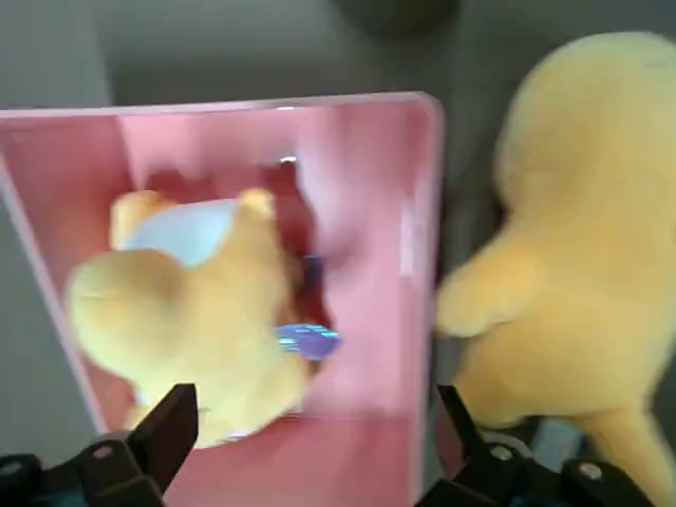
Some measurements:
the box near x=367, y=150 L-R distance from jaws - 2.6 cm right
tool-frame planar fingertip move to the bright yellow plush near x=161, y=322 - 7.5 cm left and 1.7 cm up
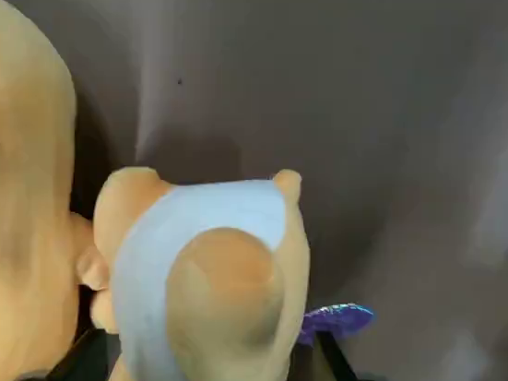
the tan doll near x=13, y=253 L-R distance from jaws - 9.9 cm left
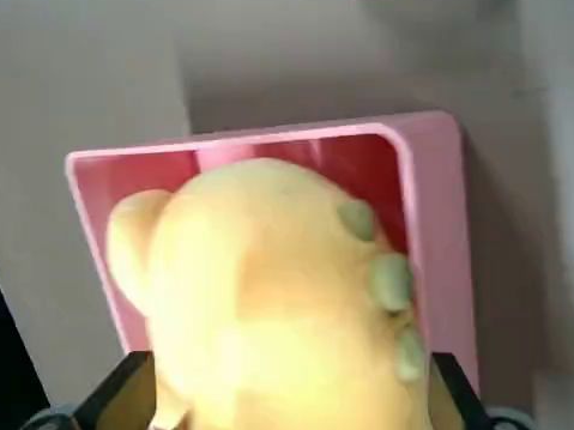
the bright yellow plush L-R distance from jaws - 1.1 cm left
